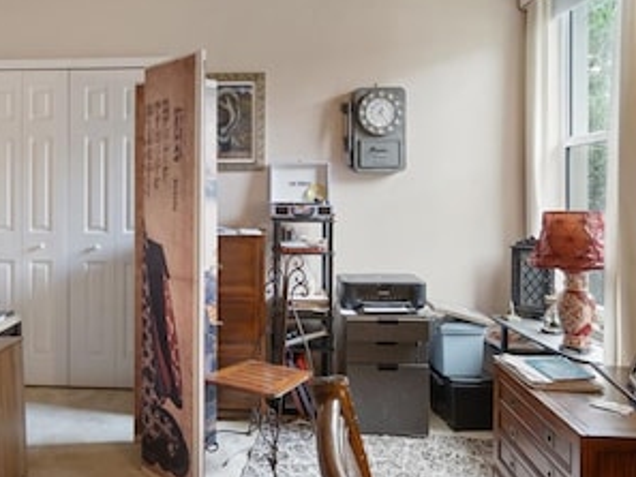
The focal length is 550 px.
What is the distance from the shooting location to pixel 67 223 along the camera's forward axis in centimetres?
352

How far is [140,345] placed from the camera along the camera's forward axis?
112 inches

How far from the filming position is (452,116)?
361 cm

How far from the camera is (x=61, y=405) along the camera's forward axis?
11.0 ft

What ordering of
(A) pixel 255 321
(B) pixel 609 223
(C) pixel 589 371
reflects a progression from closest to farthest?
(C) pixel 589 371
(B) pixel 609 223
(A) pixel 255 321

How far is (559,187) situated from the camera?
11.4ft

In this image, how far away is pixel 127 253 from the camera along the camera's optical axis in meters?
3.57

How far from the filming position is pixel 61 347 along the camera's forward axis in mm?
3603

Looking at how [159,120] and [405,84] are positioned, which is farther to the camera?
[405,84]

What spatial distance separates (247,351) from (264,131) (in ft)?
4.53

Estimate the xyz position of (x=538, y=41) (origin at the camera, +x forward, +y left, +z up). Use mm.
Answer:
(3387, -1242, 1164)

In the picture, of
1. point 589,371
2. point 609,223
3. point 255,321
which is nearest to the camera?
point 589,371

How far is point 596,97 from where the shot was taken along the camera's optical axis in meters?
3.23

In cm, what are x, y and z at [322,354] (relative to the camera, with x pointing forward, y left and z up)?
(342, 1, -67)

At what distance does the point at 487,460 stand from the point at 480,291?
1.05 meters

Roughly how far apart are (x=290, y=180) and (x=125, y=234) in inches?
45.7

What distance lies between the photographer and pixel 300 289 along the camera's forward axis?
3539mm

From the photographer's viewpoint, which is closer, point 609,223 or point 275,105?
point 609,223

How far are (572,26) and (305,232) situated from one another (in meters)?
1.94

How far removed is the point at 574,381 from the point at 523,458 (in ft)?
1.09

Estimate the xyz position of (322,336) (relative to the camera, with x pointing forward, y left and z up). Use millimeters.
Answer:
(3378, 11, -566)

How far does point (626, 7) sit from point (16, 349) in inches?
122
